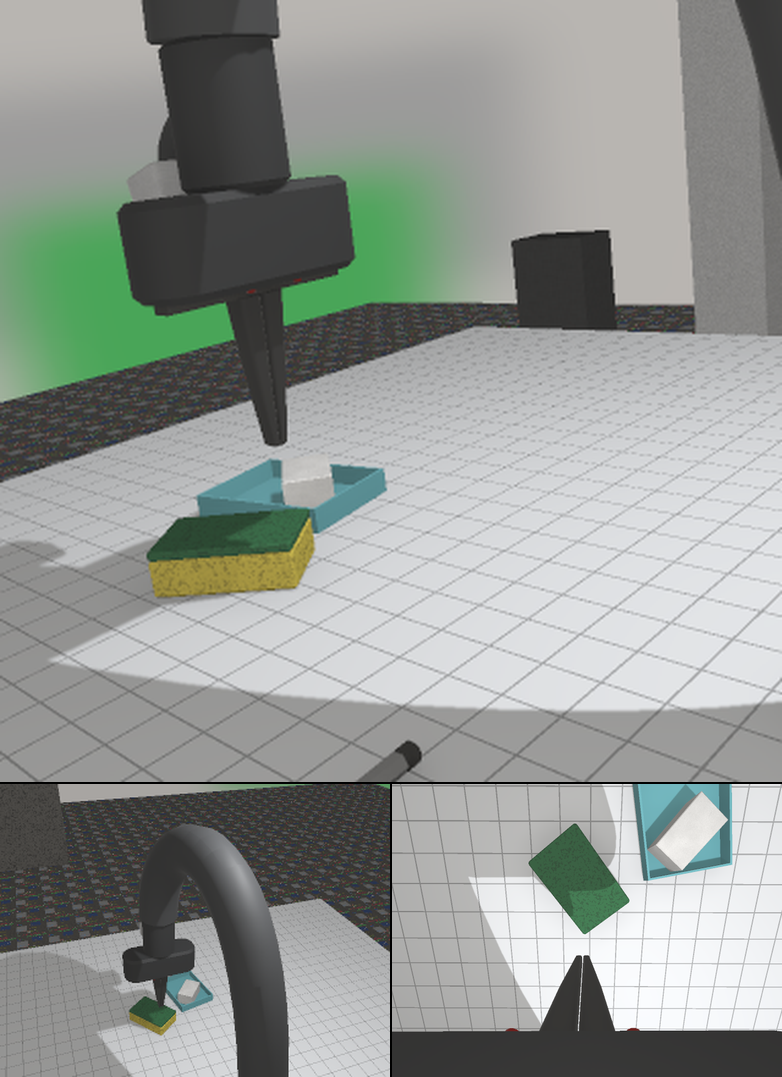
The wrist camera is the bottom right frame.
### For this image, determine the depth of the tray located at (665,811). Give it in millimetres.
211 mm

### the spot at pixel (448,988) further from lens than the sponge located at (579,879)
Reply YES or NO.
YES

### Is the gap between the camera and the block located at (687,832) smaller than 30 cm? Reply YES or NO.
YES

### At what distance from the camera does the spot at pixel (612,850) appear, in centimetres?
22.4 cm

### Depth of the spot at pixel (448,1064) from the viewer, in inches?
1.6 in

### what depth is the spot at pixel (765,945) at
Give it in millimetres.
251 mm

